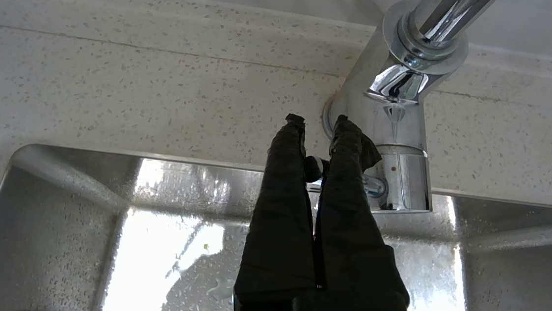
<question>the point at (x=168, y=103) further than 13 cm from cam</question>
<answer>yes</answer>
